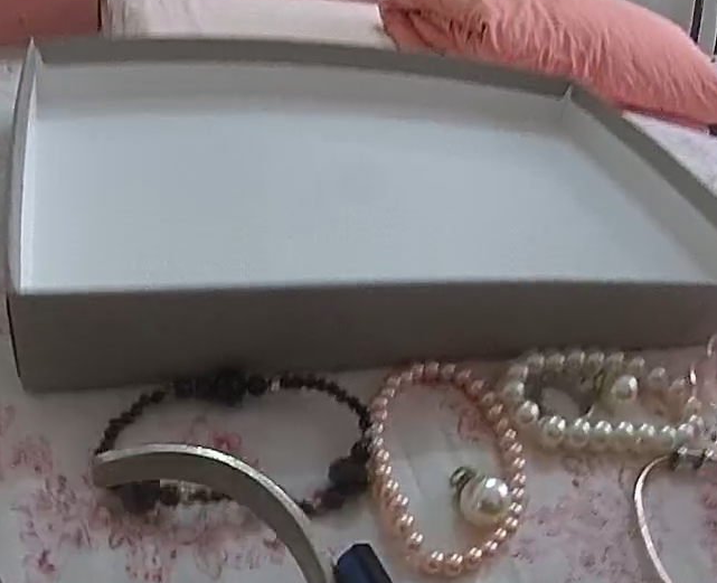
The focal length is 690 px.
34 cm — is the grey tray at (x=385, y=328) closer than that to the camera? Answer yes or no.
Yes.
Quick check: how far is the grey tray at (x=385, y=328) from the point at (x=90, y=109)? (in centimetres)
19.9 cm.
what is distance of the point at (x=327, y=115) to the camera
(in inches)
13.7 in.
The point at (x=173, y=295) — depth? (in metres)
0.162 m.
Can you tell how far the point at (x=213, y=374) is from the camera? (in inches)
7.2 in.
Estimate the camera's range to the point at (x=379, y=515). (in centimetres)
16.6 cm.
